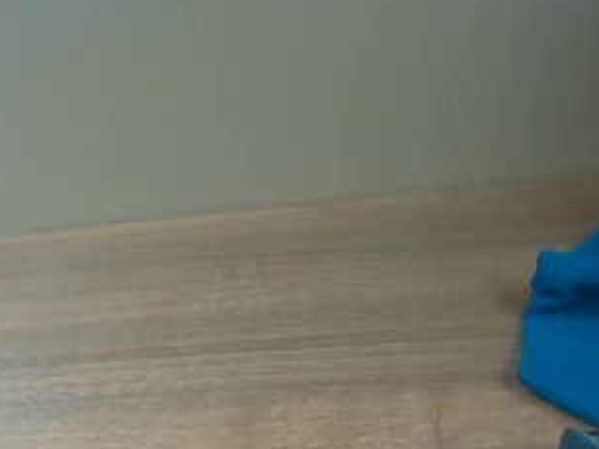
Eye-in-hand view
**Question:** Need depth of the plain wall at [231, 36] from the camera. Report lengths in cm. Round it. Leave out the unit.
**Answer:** 55

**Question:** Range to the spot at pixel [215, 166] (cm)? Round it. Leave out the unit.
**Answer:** 61

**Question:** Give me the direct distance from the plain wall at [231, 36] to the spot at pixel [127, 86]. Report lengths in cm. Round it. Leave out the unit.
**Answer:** 11

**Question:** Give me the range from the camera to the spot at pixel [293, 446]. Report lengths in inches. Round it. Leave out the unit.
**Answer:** 13

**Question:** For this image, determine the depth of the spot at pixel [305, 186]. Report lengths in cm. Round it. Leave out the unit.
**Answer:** 62

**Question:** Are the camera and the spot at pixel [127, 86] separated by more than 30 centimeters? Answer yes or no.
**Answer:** yes

